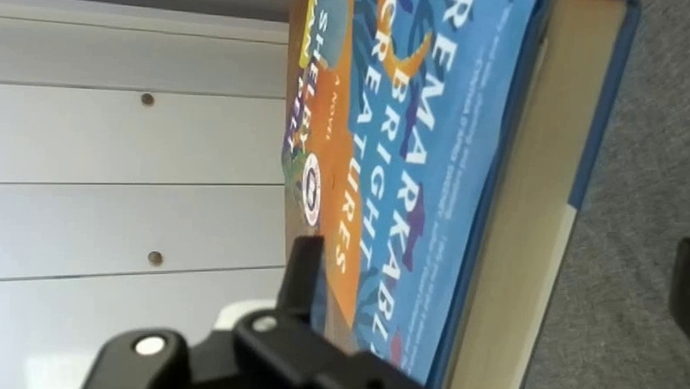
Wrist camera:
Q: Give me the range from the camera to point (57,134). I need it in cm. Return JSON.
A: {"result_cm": 283.0}
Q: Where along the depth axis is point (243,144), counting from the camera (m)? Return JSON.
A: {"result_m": 3.141}
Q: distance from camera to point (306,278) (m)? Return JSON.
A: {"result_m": 0.134}
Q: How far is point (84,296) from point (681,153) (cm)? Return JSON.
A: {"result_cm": 242.5}
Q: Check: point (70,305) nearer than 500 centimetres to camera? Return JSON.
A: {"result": true}
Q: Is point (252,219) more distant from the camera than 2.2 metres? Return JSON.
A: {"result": true}
